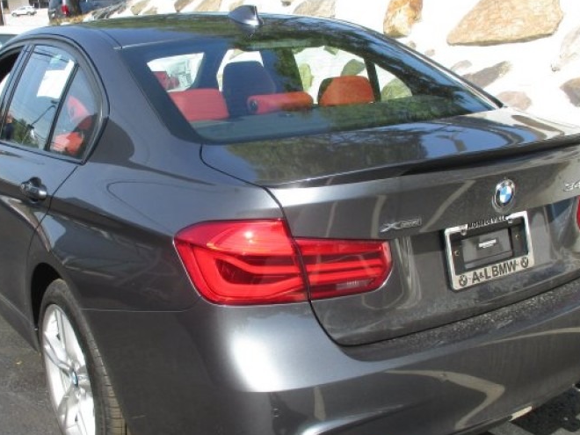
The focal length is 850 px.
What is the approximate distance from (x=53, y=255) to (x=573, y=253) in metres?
1.83

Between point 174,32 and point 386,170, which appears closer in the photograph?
point 386,170

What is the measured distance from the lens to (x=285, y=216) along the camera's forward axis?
234 centimetres

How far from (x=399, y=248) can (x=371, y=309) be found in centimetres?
20

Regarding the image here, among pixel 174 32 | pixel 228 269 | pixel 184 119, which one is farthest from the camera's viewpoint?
pixel 174 32

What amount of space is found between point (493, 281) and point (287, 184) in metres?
0.76

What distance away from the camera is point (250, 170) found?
251 cm

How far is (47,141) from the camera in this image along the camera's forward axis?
345 cm

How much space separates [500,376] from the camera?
2.60m

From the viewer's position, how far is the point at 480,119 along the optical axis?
123 inches

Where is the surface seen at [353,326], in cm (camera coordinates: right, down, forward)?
(18, 31, 242)

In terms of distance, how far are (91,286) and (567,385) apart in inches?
63.7

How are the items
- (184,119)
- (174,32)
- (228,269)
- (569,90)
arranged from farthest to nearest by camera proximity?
(569,90), (174,32), (184,119), (228,269)

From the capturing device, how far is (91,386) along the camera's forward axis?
292 cm

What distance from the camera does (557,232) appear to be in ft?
9.43

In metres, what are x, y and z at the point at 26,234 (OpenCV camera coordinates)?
(-1.05, 0.07, 3.34)

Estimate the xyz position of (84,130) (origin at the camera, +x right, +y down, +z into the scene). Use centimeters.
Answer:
(-78, -33, 317)

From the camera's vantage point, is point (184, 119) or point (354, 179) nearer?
point (354, 179)

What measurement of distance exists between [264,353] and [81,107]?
4.76ft

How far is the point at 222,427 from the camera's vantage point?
2379 mm

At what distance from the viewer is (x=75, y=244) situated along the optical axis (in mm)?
2932

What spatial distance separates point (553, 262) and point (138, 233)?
1366 mm

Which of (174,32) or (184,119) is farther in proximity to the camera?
(174,32)
